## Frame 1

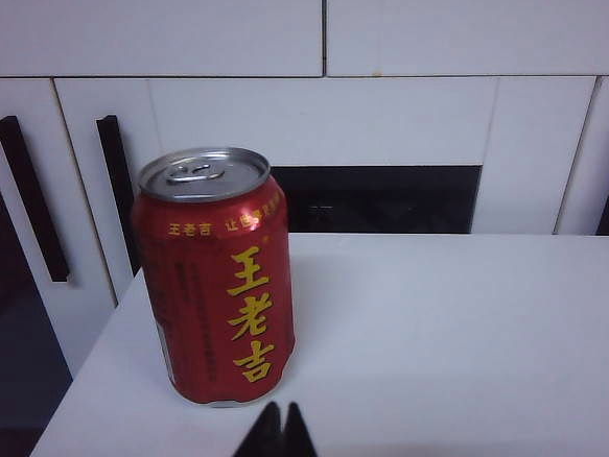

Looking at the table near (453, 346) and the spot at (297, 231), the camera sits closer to the table near (453, 346).
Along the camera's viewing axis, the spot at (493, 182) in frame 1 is 37.7cm out.
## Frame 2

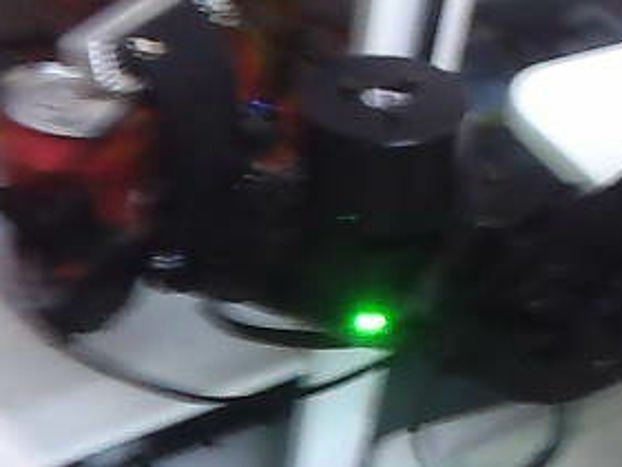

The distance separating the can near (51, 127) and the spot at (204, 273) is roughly 8.6cm.
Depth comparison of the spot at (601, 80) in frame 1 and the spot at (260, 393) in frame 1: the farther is the spot at (601, 80) in frame 1.
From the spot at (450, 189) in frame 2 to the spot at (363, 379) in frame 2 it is 51.7cm.
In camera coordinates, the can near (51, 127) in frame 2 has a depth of 41.8cm.
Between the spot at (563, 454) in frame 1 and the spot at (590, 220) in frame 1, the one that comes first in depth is the spot at (563, 454) in frame 1.
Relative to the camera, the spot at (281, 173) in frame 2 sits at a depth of 42.5cm.
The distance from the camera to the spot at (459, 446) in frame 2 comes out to 89.5cm.
